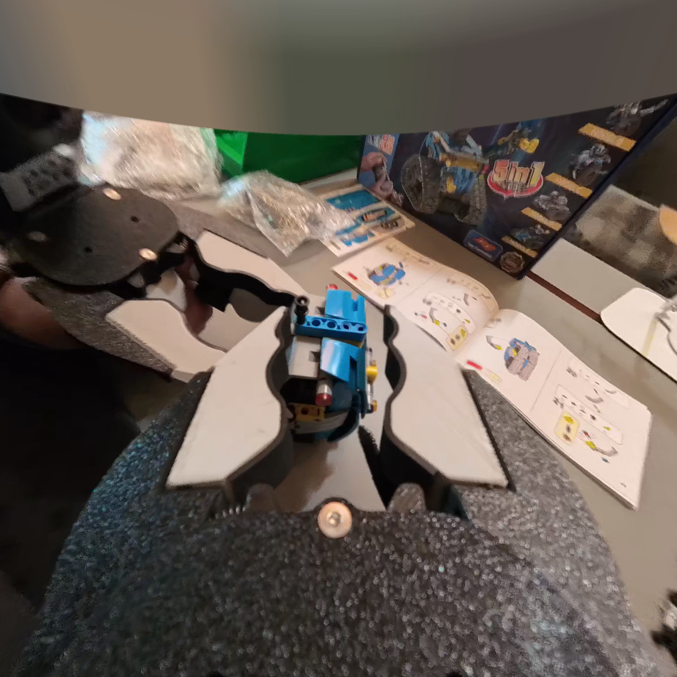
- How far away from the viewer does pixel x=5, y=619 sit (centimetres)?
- approximately 13.7 centimetres
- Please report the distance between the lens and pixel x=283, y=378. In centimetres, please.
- approximately 10.8 centimetres
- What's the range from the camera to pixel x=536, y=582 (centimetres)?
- approximately 4.4 centimetres
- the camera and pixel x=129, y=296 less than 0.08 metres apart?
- no
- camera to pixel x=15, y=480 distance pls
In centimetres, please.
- approximately 16.9 centimetres
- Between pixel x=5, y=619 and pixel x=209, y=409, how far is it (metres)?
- approximately 0.181 metres
